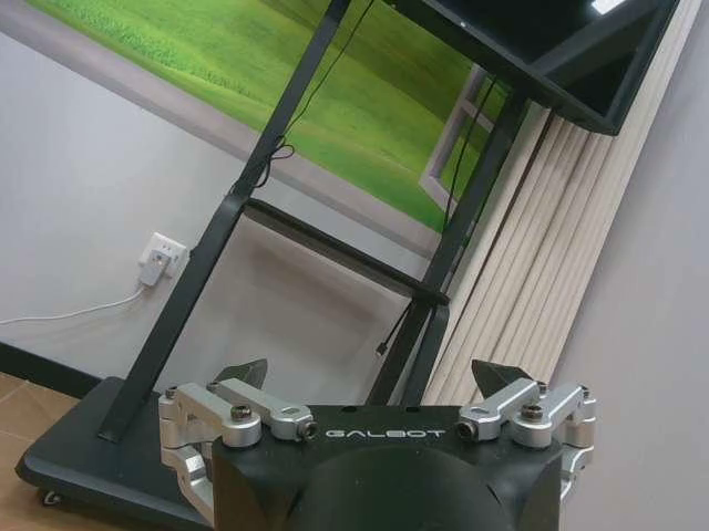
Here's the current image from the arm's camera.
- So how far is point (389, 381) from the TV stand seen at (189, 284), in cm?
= 53.4
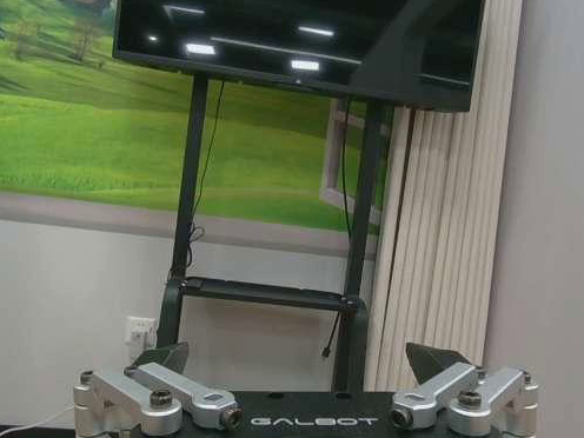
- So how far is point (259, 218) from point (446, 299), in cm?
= 62.3
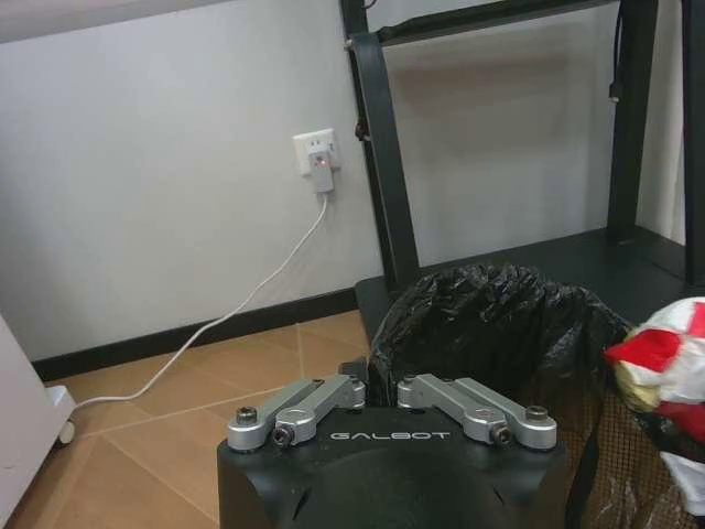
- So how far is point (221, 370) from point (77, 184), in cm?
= 47.7
